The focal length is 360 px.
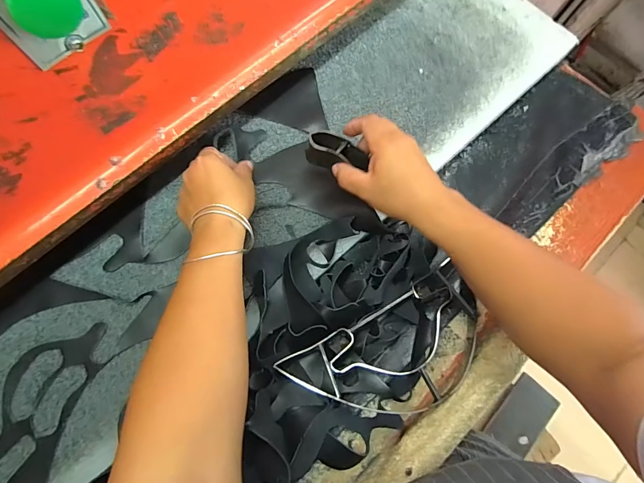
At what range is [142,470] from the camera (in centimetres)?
23.2

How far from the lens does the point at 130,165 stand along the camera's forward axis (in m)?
0.38

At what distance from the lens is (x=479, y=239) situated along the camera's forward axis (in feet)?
1.07

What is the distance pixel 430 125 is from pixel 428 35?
0.486 feet

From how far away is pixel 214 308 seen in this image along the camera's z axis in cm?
30.0

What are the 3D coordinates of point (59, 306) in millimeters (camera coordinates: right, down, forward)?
(-300, 73, 408)

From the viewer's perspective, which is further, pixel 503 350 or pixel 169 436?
pixel 503 350

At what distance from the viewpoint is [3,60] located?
0.24 meters

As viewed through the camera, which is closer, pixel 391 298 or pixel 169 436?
pixel 169 436

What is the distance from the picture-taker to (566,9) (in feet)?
4.88

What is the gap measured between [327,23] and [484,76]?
240 millimetres

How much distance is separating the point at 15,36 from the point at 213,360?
26.3 cm

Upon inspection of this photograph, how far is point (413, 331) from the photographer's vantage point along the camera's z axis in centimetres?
43.2

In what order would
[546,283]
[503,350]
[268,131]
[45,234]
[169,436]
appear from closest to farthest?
[169,436] → [546,283] → [45,234] → [503,350] → [268,131]

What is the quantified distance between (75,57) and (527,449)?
152.1 cm

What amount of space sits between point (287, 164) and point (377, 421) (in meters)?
0.33

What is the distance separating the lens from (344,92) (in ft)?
1.61

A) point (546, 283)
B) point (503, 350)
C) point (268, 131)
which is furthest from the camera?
point (268, 131)

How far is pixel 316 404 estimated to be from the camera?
412 millimetres

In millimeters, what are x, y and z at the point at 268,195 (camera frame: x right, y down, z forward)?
(-68, -59, 451)

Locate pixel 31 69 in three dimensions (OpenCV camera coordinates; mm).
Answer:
(-211, -125, 254)

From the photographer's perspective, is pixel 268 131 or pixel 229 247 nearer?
pixel 229 247

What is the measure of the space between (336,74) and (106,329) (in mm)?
436
